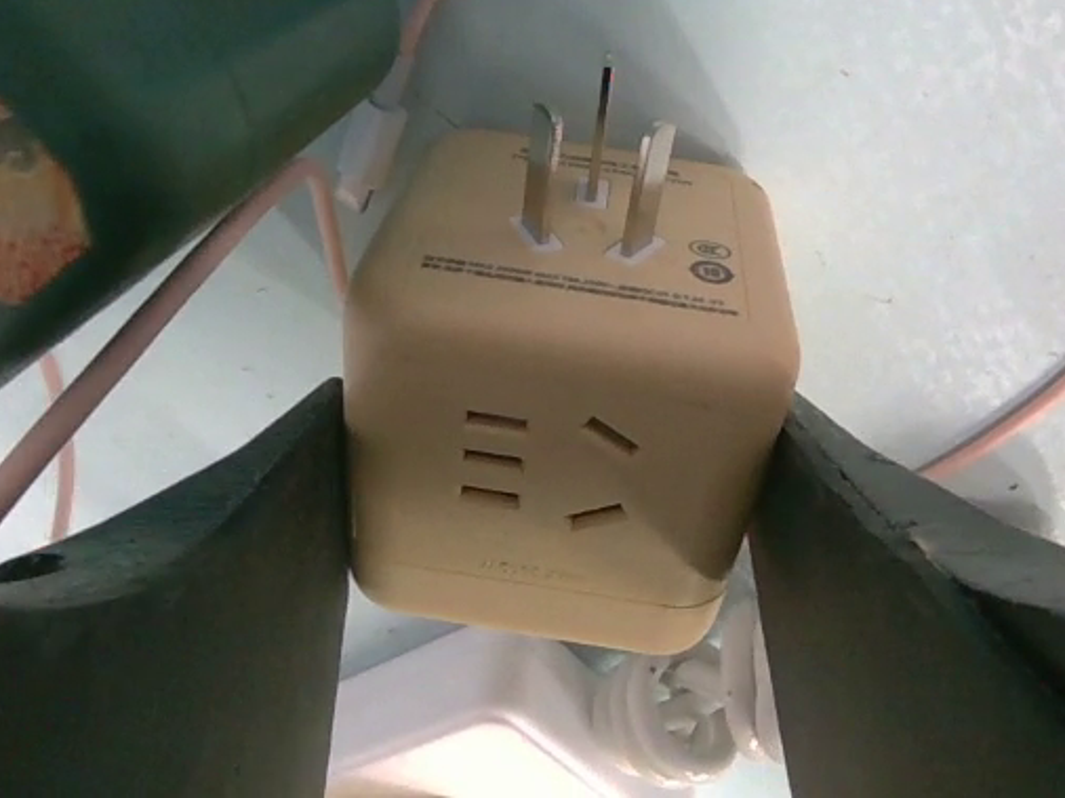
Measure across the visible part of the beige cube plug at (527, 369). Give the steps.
Actual span ≈ 5.4 cm
Edges: (345, 341), (788, 409)
Span in pixels = √((788 − 345)² + (409 − 341)²) = 448 px
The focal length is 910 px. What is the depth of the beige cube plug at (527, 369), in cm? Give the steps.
Depth = focal length × actual span / span in pixels = 910 × 5.4 / 448 = 11.0 cm
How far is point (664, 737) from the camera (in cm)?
19.7
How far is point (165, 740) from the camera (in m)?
0.069
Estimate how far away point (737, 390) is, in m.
0.107
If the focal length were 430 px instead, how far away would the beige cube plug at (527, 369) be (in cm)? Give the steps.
Depth = focal length × actual span / span in pixels = 430 × 5.4 / 448 = 5.2 cm
